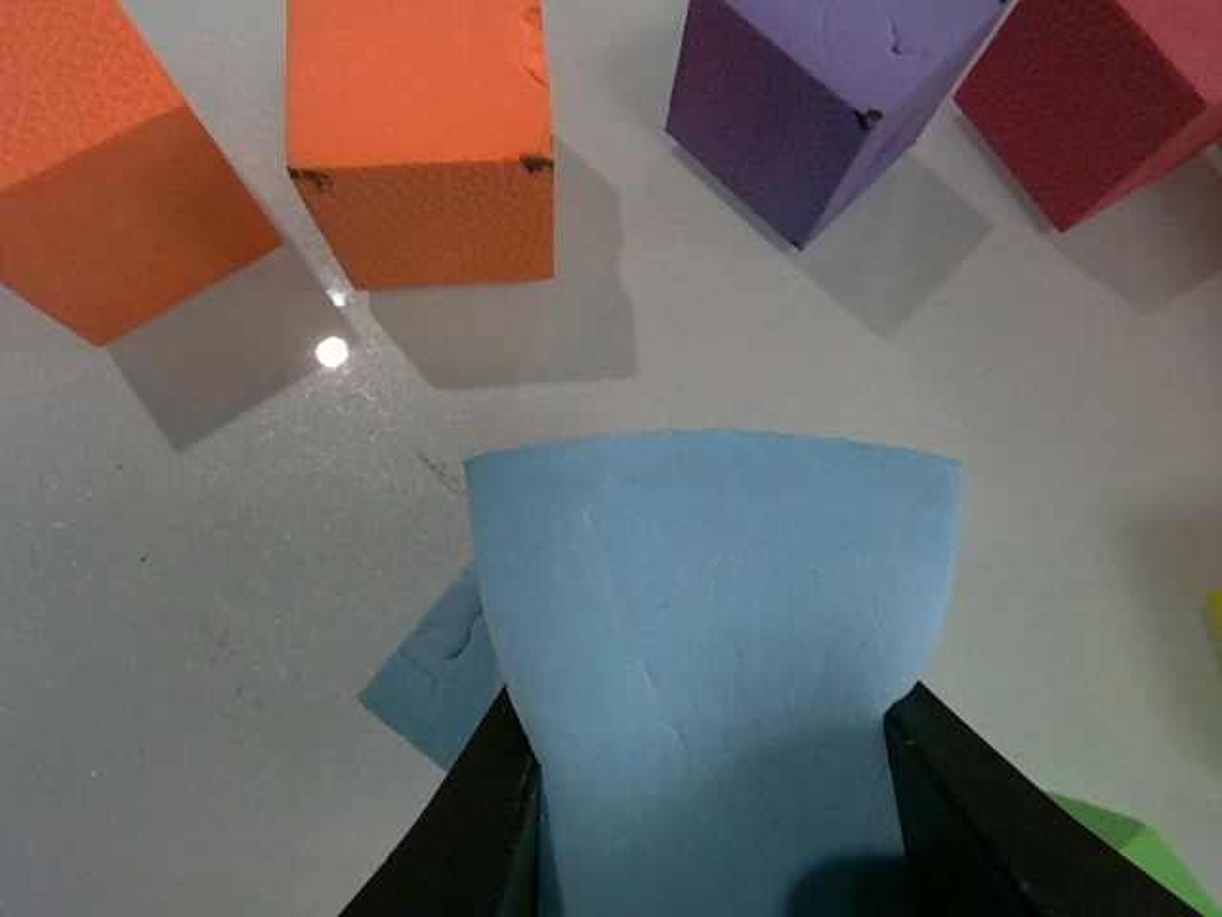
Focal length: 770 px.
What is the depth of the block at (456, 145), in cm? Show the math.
Physical size ≈ 5.8 cm
Edge pixels: (289, 145), (552, 145)
Apparent size = 552 - 289 = 263 px
Distance = focal length · physical size / apparent size = 770 · 5.8 / 263 = 17.0 cm
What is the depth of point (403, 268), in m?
0.212
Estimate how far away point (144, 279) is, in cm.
20.2
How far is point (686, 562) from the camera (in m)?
0.081
